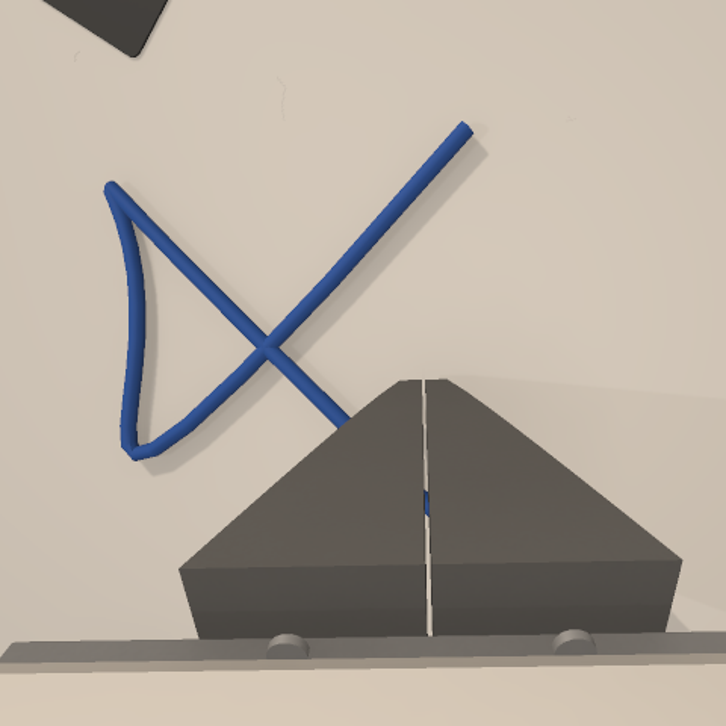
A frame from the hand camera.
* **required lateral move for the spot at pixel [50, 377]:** left
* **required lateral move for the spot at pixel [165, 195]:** left
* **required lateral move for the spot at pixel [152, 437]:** left
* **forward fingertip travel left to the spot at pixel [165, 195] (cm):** 4.8
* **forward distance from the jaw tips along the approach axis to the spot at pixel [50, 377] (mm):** 33
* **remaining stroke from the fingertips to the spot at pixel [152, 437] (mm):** 17
